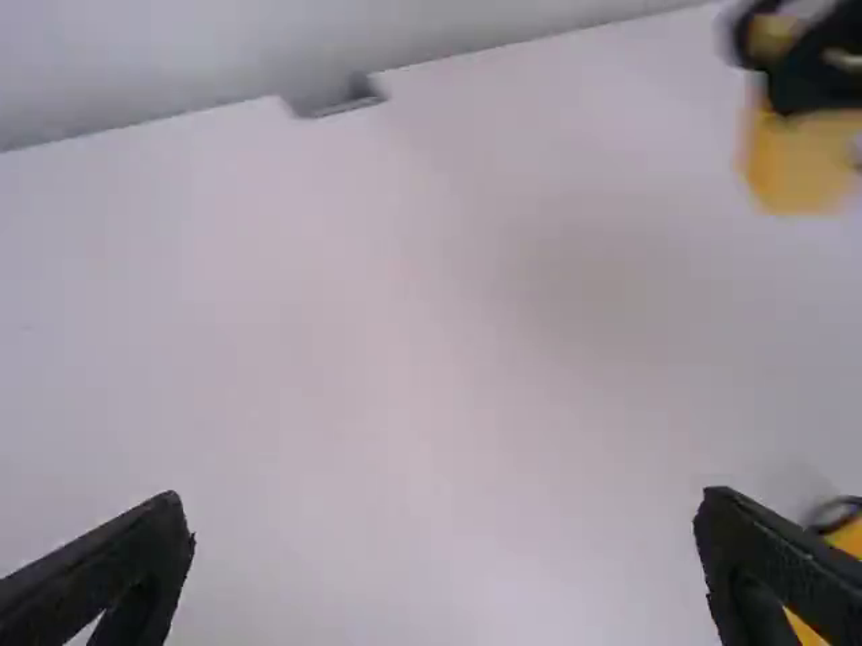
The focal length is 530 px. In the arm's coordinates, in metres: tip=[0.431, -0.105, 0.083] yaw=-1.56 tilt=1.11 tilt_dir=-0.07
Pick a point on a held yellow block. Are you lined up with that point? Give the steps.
Held yellow block: at (798, 164)
Where the gripper would land if lowered vertically: (392, 617)
Gap right in the picture ≈ 0.096 m
Gap up in the picture ≈ 0.094 m
Picture right, in the arm's axes = (cos(yaw), sin(yaw)) = (cos(-1.56), sin(-1.56)) = (0.011, -1.000)
Picture up, in the arm's axes = (-sin(yaw), cos(yaw)) = (1.000, 0.011)
Move = gap right × picture right + gap up × picture up = 0.096 × (0.011, -1.000) + 0.094 × (1.000, 0.011) = (0.095, -0.095) m
Goal = tip + move = (0.431, -0.105) + (0.095, -0.095) = (0.526, -0.200) m
Length of the move = √(0.095² + (-0.095)²) = 0.134 m
Lined up (within 0.02 m)? 0.134 ≥ 0.02, so no
